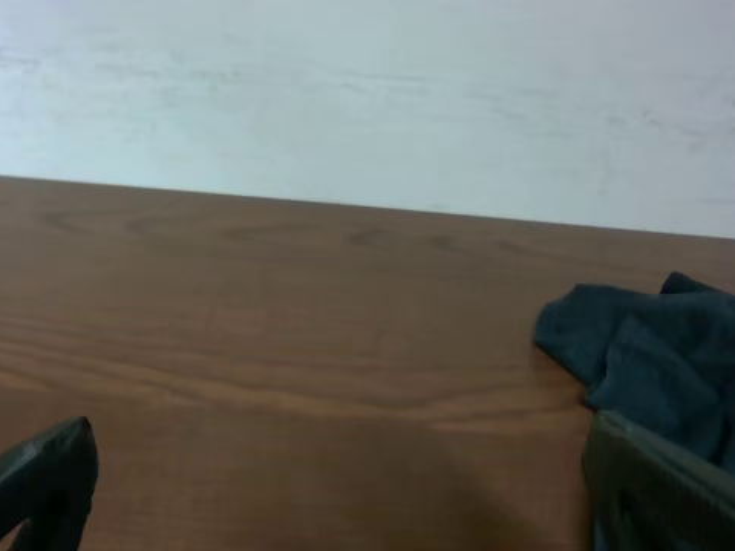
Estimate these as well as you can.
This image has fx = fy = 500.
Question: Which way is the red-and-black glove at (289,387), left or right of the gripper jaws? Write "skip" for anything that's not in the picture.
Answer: skip

